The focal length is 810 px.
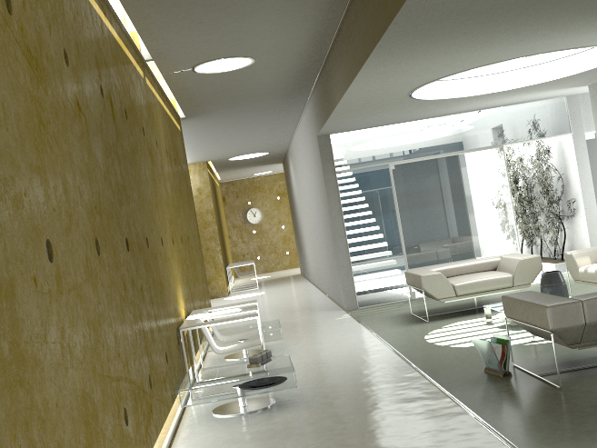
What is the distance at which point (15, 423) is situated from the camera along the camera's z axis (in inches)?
96.0

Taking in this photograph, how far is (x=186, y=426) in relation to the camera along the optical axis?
6.20m

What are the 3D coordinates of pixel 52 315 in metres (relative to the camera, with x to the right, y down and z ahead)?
(-0.94, 0.35, 3.06)

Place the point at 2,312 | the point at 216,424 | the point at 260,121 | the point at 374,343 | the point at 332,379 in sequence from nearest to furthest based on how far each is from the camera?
the point at 2,312, the point at 216,424, the point at 332,379, the point at 374,343, the point at 260,121

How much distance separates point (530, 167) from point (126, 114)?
9268 millimetres

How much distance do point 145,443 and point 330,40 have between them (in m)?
5.33

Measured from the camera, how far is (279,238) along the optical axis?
27.4m

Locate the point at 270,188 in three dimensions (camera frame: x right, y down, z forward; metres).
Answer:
(-0.96, -1.20, 27.36)

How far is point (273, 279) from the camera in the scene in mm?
23199

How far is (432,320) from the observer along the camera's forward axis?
976 cm

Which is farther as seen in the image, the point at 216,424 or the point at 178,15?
the point at 178,15

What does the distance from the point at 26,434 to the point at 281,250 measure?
24.8m

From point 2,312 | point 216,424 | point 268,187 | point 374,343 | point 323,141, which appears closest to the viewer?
point 2,312

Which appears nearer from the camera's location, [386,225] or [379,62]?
[379,62]

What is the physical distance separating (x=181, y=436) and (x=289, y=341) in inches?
163

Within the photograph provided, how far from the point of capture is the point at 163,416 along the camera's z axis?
5.48 metres

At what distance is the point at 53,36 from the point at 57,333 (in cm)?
161

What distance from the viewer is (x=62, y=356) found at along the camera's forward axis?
122 inches

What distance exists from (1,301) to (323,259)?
1256 centimetres

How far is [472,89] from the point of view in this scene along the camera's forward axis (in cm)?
1056

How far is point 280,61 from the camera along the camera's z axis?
9.33 metres

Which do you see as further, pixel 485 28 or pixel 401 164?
pixel 401 164

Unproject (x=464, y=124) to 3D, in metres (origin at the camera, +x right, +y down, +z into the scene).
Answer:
(2.55, -1.52, 12.46)
